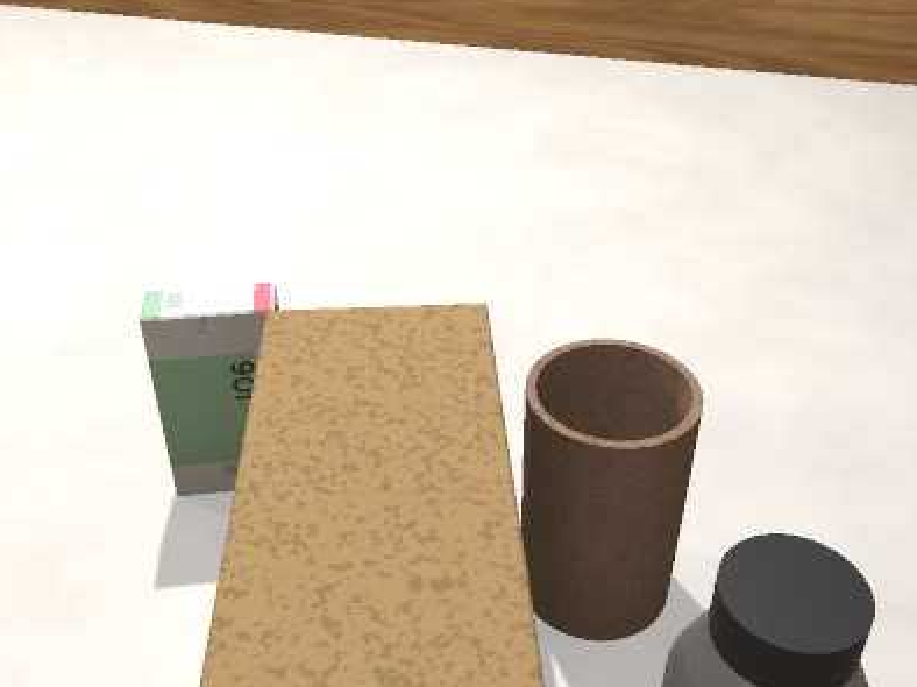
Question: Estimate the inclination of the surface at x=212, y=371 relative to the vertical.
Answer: 0 deg

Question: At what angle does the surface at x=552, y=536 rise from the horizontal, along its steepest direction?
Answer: 89 deg

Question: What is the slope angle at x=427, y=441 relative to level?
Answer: 0 deg

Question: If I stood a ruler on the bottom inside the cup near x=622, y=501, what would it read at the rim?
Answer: 7 centimetres

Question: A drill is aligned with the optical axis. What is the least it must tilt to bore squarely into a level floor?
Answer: 55 deg

